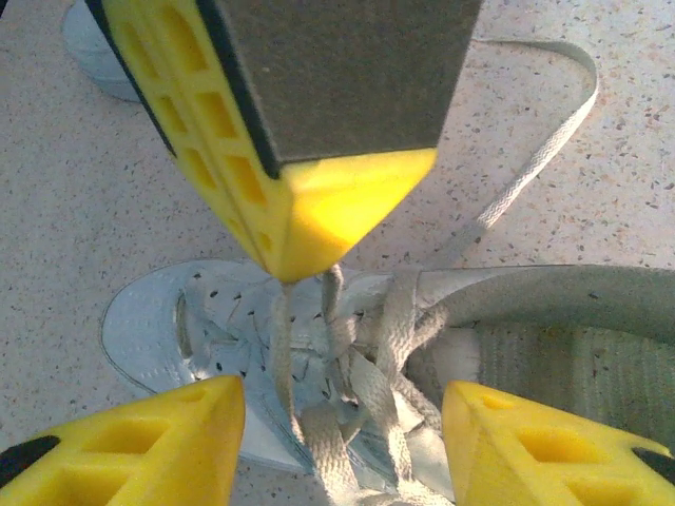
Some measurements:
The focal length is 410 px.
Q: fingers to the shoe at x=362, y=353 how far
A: My estimate: 0.8 inches.
